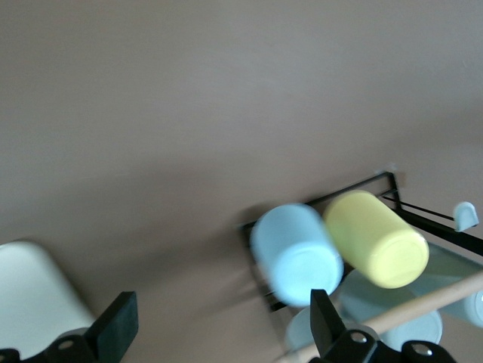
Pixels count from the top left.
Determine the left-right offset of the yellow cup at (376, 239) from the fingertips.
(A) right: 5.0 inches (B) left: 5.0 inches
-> (A) right: 5.0 inches
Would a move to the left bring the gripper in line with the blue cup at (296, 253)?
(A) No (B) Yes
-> (A) No
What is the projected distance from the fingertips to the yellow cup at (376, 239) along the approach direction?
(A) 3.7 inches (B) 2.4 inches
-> (A) 3.7 inches
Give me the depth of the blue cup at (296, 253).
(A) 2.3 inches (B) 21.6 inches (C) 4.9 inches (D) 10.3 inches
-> (D) 10.3 inches
